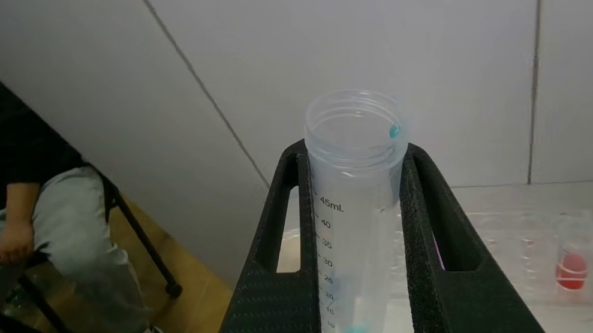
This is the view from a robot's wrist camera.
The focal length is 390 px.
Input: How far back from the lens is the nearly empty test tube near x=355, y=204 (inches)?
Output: The nearly empty test tube near x=355, y=204 sits about 4.7 inches away.
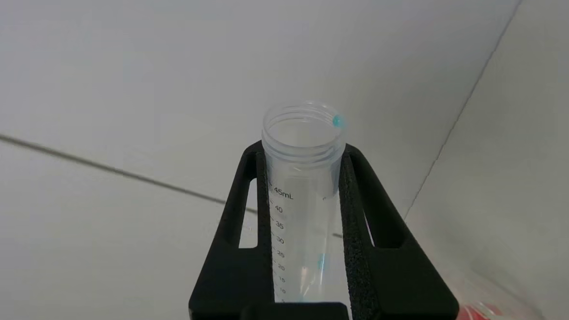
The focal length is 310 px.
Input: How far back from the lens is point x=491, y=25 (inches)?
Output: Point x=491, y=25 sits about 14.7 inches away.
